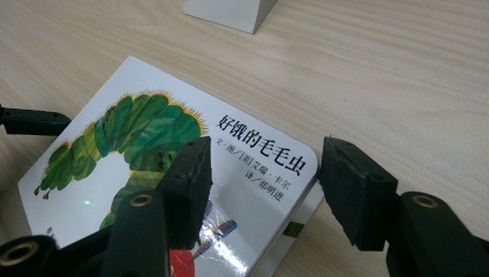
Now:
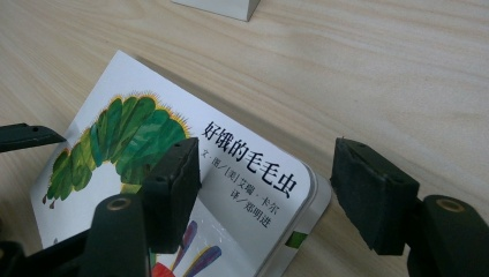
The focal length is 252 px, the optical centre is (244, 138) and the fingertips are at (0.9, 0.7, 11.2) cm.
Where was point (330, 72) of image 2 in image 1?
[323, 77]
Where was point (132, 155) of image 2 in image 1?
[142, 145]
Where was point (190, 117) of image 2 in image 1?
[205, 111]
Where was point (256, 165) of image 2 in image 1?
[269, 150]
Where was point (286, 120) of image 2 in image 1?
[286, 114]
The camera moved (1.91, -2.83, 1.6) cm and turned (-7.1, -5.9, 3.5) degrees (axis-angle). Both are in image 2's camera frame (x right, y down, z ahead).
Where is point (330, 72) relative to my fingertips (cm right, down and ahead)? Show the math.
Same point in image 1: (323, 77)
Lens distortion: small
With the camera's turn undone = (323, 77) rotated by (7.1, 5.9, -3.5) degrees = (351, 34)
Shift in y = 34 - 72 = -38 px
Pixels from centre = 34 - 138 = -104 px
Depth = (focal length * move down - pixels from centre * move ahead) / shift = (252 * (-2.83) - (-104) * 1.6) / (-38) = (-713.16 - (-166.4)) / (-38) = -546.76 / (-38) = 14.4 cm
Right of the camera = (x - centre x) * depth / focal length = (330 - 244) * 14.4 / 252 = 4.9 cm
Down from the camera = (y - centre y) * depth / focal length = (72 - 138) * 14.4 / 252 = -3.8 cm
Offset = (right, down, depth) - fingertips = (4.9, -3.8, 14.4) - (0.9, 0.7, 11.2) = (4.0, -4.5, 3.2) cm
Would closing now pinch that exact spot? no
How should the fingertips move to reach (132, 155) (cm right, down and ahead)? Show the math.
Same point in image 1: (142, 145)
Lens distortion: small
With the camera's turn undone = (142, 145) rotated by (7.1, 5.9, -3.5) degrees = (171, 119)
Shift in x = 171 - 132 = 39 px
Pixels from centre = 171 - 244 = -73 px
Depth = (focal length * move right - pixels from centre * move ahead) / shift = (252 * 1.91 - (-73) * 1.6) / 39 = (481.32 - (-116.8)) / 39 = 598.12 / 39 = 15.3 cm
Right of the camera = (x - centre x) * depth / focal length = (132 - 244) * 15.3 / 252 = -6.8 cm
Down from the camera = (y - centre y) * depth / focal length = (155 - 138) * 15.3 / 252 = 1.0 cm
Offset = (right, down, depth) - fingertips = (-6.8, 1.0, 15.3) - (0.9, 0.7, 11.2) = (-7.7, 0.3, 4.1) cm
Would closing now pinch that exact spot? no
